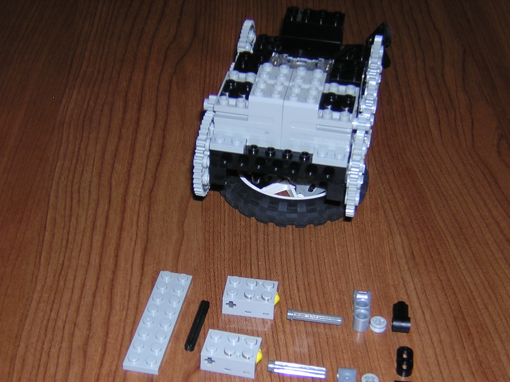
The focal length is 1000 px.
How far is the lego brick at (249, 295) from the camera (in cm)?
47.3
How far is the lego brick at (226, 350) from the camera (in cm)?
44.3
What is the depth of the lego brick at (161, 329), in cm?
46.1
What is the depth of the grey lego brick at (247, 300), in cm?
47.3
